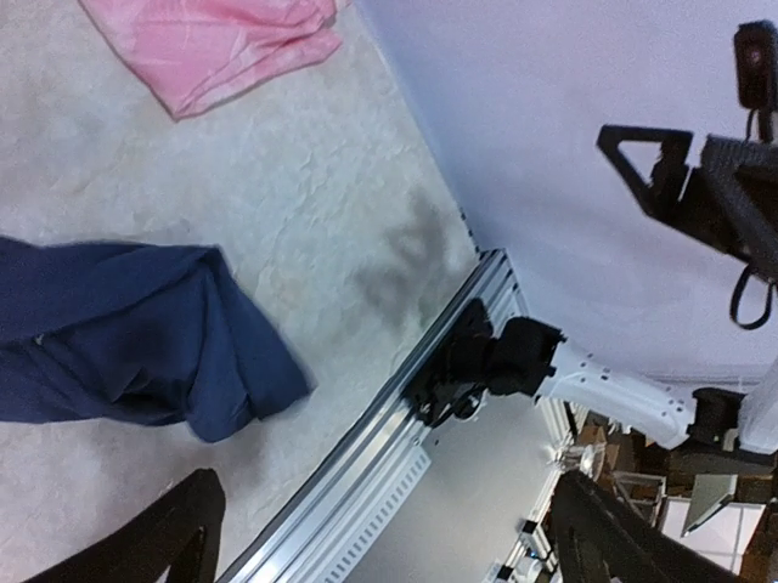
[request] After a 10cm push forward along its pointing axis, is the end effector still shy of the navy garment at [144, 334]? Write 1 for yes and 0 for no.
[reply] 1
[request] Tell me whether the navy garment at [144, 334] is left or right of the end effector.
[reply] Left
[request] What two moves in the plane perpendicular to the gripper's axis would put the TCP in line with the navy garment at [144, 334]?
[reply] Left: 16.5cm, down: 4.7cm
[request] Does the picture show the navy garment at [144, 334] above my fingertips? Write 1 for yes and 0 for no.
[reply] 1
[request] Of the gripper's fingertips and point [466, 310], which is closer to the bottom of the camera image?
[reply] The gripper's fingertips
